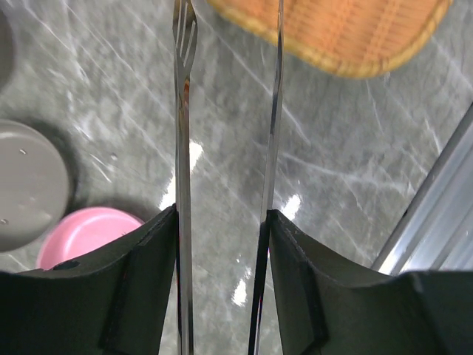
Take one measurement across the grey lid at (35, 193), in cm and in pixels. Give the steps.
Actual size ≈ 9.6 cm
Edges: (35, 131), (35, 239)
Size in pixels = 239 - 131 = 108 px
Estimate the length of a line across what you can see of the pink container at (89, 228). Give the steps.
Actual size ≈ 8.3 cm
Edges: (39, 253), (122, 211)
Size in pixels = √((122 - 39)² + (253 - 211)²) = 93 px
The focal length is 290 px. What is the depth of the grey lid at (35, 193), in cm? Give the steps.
Depth = focal length · actual size / size in pixels = 290 · 9.6 / 108 = 25.8 cm
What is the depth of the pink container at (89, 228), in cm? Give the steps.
Depth = focal length · actual size / size in pixels = 290 · 8.3 / 93 = 25.9 cm
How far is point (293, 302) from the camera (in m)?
0.084
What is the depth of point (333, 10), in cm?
22.2
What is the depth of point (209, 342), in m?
0.285
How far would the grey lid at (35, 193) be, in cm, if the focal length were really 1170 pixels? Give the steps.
Depth = focal length · actual size / size in pixels = 1170 · 9.6 / 108 = 104.0 cm
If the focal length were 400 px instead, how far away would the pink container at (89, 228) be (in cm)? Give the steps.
Depth = focal length · actual size / size in pixels = 400 · 8.3 / 93 = 35.7 cm
